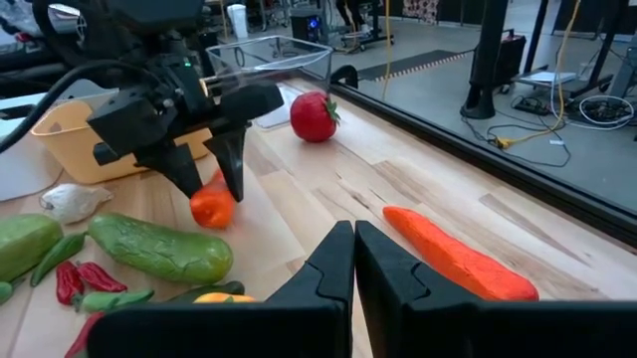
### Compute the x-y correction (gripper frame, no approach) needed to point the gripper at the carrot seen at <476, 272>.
Move 9.0 cm right and 7.7 cm down.

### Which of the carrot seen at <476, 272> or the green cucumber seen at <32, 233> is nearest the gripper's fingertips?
The carrot is closer.

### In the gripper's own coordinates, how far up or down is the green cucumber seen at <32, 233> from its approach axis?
The gripper should go 8.9 cm down.

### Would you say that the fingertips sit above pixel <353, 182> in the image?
No.

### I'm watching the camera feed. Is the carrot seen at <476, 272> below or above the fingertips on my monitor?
The carrot seen at <476, 272> appears below the fingertips in the photo.

